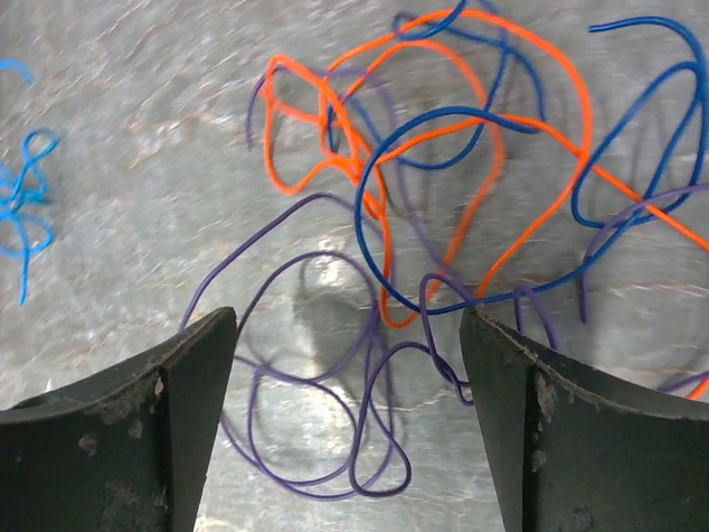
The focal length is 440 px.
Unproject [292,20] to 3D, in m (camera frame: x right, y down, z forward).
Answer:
(-0.025, -0.097, 0.172)

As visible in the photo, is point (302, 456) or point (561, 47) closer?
point (561, 47)

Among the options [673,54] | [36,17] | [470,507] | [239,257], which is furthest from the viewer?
[36,17]

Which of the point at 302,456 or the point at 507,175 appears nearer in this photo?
the point at 507,175

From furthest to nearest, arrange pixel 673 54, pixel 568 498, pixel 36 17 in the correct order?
pixel 36 17 → pixel 673 54 → pixel 568 498

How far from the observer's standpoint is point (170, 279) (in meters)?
0.195

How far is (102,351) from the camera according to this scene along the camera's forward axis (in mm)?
210

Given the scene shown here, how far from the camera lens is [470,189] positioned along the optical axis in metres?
0.155

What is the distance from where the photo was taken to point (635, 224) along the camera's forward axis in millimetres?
140

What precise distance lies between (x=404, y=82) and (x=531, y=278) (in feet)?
0.276

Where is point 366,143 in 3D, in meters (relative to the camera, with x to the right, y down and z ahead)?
(0.004, -0.046, 0.165)

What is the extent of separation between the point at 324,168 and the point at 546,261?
0.088m

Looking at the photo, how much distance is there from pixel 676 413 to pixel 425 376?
0.104 meters

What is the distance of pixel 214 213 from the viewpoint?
187 millimetres

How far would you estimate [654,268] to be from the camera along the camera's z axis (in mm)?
138

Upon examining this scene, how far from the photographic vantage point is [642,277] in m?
0.140

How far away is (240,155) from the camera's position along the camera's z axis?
18.2 centimetres

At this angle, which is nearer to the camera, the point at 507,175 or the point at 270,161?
the point at 507,175

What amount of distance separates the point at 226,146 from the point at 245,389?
10.3cm

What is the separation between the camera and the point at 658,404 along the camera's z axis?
0.229 feet

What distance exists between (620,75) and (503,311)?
0.085 m

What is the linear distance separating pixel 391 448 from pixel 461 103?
13.0cm

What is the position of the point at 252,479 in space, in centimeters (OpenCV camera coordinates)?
(-4.4, 9.2, 18.7)
